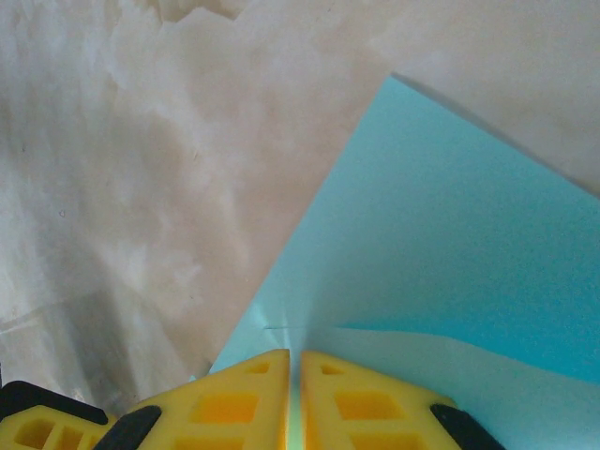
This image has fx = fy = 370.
Q1. Distance from the spot at (397, 154) to the spot at (522, 369) in inches?
A1. ~1.8 in

Q2. Please tell me the depth of the spot at (491, 124) as seen from the camera. Give it in inches.
A2. ~2.5 in

Q3. Compute the depth of the spot at (522, 369) in camera coordinates. Give it in inches.
A3. ~2.6 in

Q4. Camera distance of the spot at (414, 288) in inches?
A4. ~3.0 in

Q5. which is deeper the spot at (248, 114) or the spot at (546, 132)
A5. The spot at (248, 114)

Q6. checking depth order, the spot at (397, 154) or the spot at (50, 102) nearer the camera?
A6. The spot at (397, 154)

Q7. How far is the spot at (414, 288) from the spot at (491, 124) in inches?
A7. ~1.3 in

